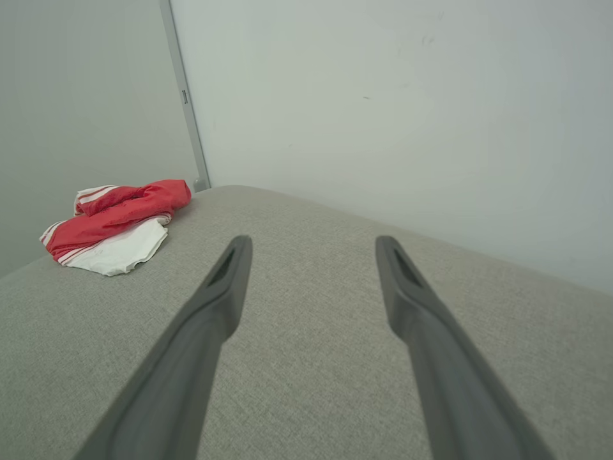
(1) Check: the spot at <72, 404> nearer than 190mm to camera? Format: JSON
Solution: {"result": false}
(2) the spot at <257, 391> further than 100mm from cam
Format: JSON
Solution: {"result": true}
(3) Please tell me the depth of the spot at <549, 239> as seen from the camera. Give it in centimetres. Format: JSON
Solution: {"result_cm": 47.9}
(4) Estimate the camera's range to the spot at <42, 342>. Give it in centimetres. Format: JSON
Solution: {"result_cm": 31.6}
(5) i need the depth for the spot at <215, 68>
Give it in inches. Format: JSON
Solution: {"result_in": 32.6}
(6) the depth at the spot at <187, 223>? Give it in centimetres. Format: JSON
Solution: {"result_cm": 50.9}
